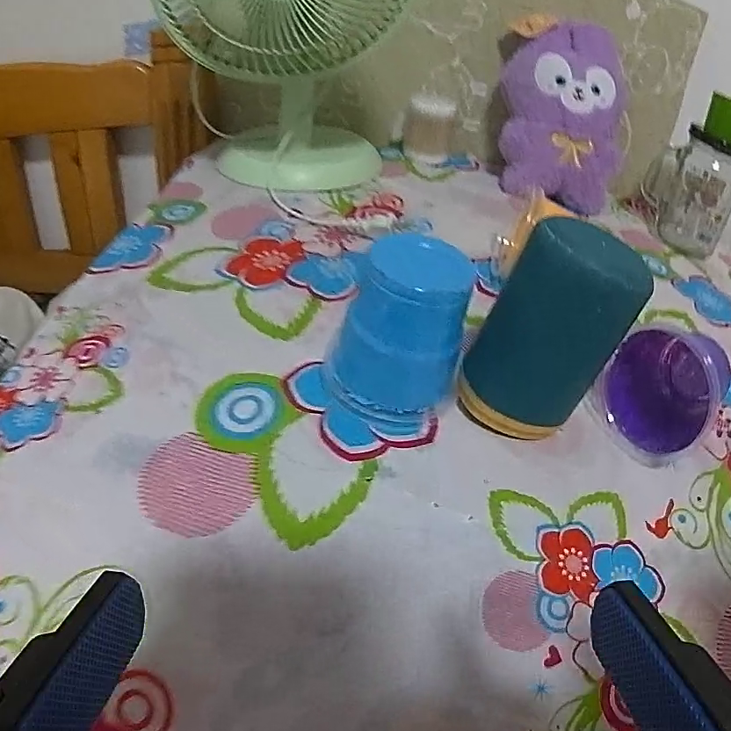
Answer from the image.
- the blue cup @ (394, 353) width, estimated: 0.057 m
- deeper object, the blue cup @ (394, 353) vs the purple plush toy @ (566, 88): the purple plush toy
- the blue cup @ (394, 353) long side: 0.095 m
